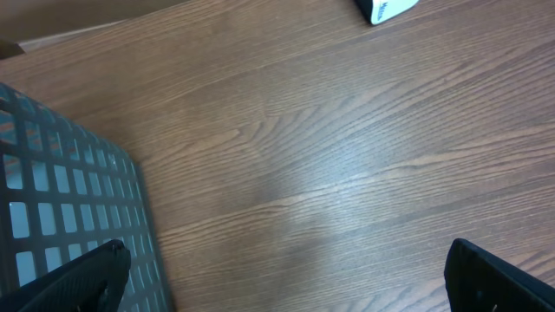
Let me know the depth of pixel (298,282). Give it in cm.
Roughly 40 cm.
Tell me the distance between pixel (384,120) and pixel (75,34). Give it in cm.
Roughly 56 cm.
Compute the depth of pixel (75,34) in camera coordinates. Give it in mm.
Roughly 503 mm.
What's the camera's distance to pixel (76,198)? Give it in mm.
Roughly 261 mm.
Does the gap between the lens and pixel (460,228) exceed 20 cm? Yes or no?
Yes.
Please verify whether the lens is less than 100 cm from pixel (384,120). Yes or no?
Yes.
